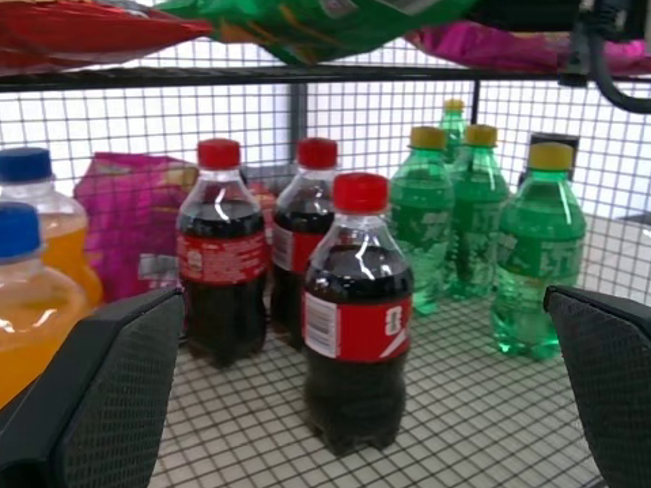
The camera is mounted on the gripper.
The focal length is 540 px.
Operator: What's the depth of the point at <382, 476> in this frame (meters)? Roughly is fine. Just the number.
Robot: 0.29
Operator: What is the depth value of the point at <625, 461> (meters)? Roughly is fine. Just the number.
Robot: 0.08
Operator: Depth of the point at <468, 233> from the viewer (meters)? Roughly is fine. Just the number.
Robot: 0.47
